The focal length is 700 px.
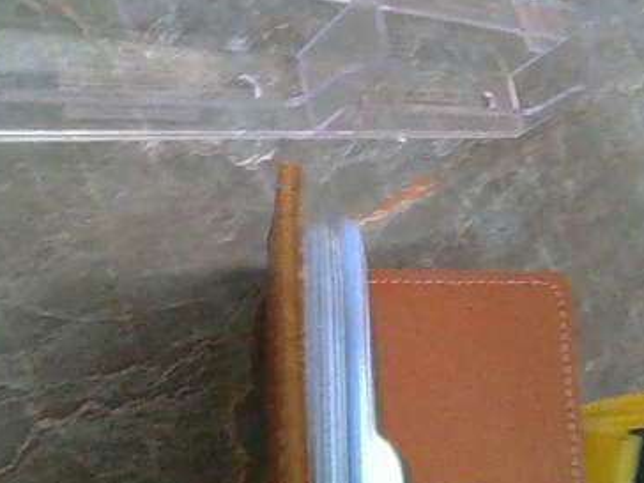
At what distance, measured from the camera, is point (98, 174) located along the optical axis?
0.140 m

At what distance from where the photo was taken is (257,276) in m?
0.161

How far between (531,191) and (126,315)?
0.158m

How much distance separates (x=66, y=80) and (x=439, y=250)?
0.374 ft

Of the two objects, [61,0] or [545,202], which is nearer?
[61,0]

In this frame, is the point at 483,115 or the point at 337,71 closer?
the point at 337,71

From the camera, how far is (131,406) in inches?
5.31

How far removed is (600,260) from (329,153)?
0.136m

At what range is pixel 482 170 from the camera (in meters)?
0.228

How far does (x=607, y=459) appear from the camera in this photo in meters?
0.185

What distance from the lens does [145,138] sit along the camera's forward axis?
0.149 metres

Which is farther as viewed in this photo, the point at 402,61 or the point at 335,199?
the point at 402,61

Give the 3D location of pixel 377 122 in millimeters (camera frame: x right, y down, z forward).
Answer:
(16, -33, 198)

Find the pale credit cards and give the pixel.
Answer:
(340, 375)

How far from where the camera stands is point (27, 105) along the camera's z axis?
133 mm

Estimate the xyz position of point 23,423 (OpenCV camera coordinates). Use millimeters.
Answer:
(-53, 33, 121)

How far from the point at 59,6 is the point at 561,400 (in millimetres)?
151

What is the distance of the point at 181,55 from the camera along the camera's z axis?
159 mm
